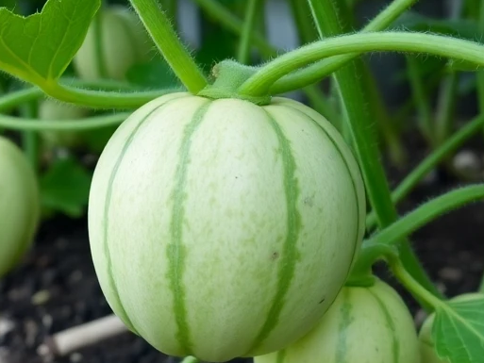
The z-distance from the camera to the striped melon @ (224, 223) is 527 mm.
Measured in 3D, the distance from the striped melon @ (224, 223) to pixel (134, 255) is 45 mm.
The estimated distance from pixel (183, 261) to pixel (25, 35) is 127 mm.
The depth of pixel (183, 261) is 532 mm.
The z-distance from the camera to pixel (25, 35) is 551 mm.
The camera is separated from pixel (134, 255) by 542 mm.
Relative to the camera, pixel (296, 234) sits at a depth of 532 mm.
